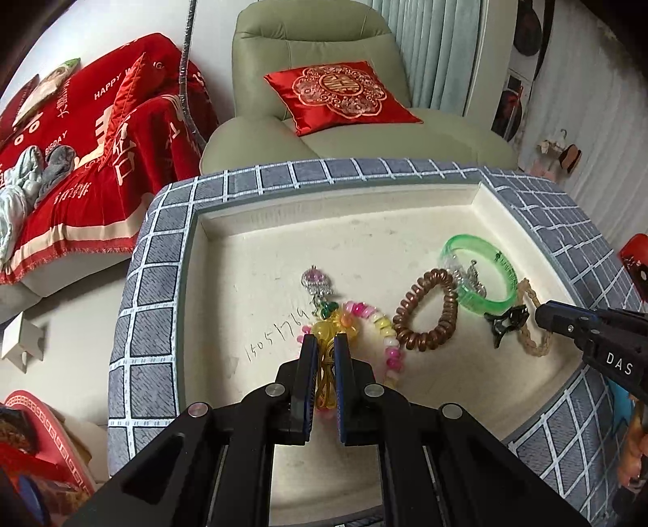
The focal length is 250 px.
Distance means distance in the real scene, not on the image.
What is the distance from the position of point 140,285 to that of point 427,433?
21.2 cm

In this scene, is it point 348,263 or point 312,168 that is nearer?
point 348,263

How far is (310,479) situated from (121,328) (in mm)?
166

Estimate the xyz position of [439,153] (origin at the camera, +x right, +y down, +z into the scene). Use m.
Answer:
(0.291, -0.321, 0.545)

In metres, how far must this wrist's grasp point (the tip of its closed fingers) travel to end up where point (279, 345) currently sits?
0.03

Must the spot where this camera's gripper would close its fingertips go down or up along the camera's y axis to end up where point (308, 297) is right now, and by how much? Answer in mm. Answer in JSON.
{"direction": "up", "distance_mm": 21}

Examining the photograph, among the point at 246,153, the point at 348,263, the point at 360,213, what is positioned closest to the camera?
the point at 348,263

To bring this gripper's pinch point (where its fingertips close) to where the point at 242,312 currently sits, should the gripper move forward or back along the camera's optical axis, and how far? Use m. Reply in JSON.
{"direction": "forward", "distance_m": 0.027}

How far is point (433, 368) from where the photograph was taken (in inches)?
5.35

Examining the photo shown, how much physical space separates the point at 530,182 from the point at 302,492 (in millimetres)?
544

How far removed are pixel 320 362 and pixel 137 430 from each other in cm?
12.8

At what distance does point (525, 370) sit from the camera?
0.13 meters

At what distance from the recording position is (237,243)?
0.639 feet

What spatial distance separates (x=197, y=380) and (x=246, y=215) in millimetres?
132

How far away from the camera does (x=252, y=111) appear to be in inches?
29.65

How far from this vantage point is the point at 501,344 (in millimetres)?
144

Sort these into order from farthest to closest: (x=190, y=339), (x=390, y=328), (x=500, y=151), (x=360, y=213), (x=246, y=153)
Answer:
(x=500, y=151), (x=246, y=153), (x=360, y=213), (x=390, y=328), (x=190, y=339)

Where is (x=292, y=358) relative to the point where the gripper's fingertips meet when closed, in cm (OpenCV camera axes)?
(-2.0, 1.3, 0.9)

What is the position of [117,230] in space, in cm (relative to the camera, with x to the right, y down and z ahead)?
(-63.0, -13.9, 54.5)

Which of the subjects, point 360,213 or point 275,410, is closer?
point 275,410

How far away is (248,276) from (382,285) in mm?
97

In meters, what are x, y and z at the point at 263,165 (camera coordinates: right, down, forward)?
(-0.078, -0.136, 0.277)

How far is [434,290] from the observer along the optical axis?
168 mm

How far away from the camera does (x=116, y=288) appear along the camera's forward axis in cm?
77.6

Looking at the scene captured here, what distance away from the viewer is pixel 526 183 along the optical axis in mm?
321

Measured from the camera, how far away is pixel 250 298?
0.16 m
